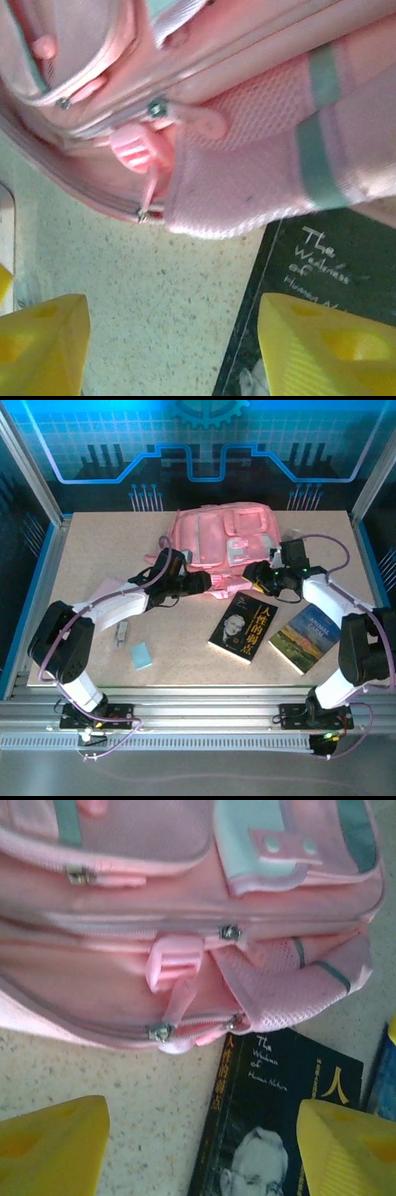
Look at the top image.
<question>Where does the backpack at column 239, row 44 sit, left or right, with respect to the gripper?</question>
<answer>My answer: right.</answer>
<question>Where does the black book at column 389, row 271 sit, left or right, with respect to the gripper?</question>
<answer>My answer: right.</answer>
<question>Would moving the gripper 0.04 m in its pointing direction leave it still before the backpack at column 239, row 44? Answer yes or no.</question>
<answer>Yes.</answer>
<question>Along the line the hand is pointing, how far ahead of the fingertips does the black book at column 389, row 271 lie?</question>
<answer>48 mm from the fingertips.</answer>
